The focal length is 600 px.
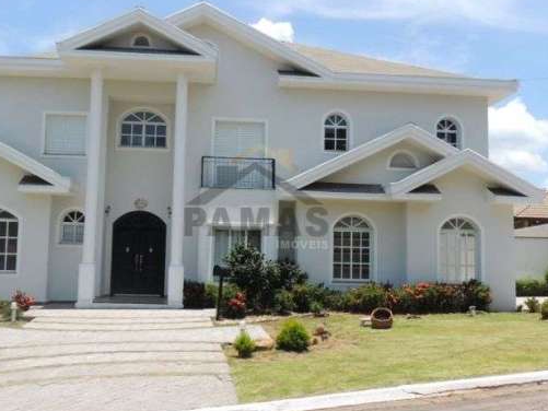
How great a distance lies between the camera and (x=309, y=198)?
17057mm

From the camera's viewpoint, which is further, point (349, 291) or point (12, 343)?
point (349, 291)

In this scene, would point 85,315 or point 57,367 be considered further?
point 85,315

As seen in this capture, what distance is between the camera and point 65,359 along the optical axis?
33.1 feet

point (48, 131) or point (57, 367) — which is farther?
point (48, 131)

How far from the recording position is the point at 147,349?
10813 millimetres

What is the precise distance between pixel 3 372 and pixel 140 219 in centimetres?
885

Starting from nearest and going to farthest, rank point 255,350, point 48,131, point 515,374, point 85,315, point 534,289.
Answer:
point 515,374 → point 255,350 → point 85,315 → point 48,131 → point 534,289

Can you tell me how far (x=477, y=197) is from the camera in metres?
17.4

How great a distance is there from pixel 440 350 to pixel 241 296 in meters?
5.45

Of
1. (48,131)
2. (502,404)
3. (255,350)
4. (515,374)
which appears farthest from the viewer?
(48,131)

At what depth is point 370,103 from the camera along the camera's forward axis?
746 inches

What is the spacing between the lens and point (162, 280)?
17779 millimetres

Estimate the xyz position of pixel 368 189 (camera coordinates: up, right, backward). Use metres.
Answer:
(0.45, 2.66, -17.19)

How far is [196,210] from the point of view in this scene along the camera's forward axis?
17327mm

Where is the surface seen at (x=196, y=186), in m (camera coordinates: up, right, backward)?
(0.56, -2.27, -17.62)

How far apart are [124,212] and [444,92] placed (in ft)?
34.5

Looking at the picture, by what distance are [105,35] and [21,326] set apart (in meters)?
7.85

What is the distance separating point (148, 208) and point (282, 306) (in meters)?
5.37

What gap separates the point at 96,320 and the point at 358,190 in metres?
7.85

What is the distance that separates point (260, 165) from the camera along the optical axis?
1794 cm

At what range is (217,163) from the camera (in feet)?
58.3

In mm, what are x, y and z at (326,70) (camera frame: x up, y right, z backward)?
(4073, 1579, -18246)
